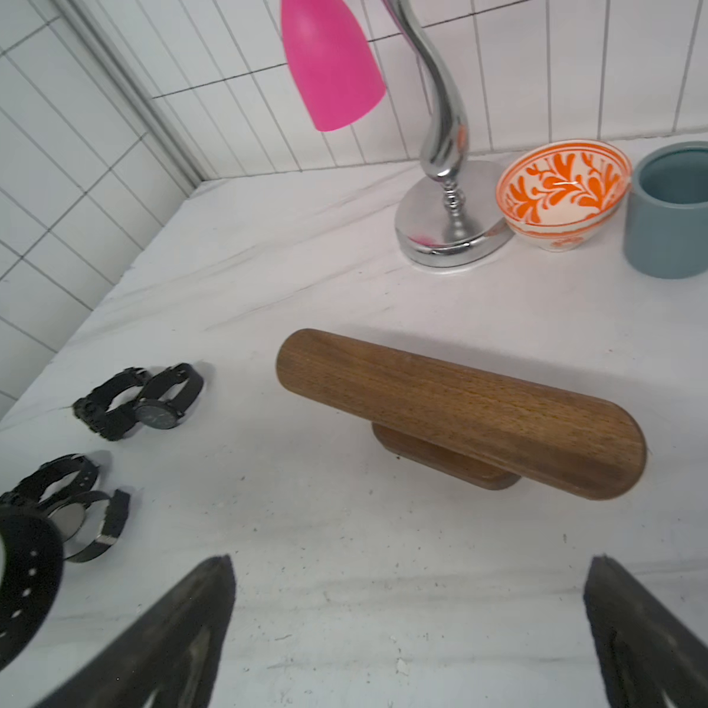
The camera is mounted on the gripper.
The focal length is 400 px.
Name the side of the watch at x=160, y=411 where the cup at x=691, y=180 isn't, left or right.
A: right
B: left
B
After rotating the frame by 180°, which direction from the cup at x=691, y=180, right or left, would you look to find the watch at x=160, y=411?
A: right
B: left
A
